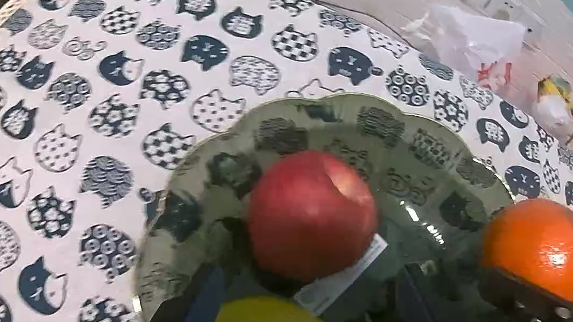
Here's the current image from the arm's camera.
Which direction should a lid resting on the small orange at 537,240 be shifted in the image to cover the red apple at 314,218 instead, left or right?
left
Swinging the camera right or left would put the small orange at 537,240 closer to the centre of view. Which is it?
right
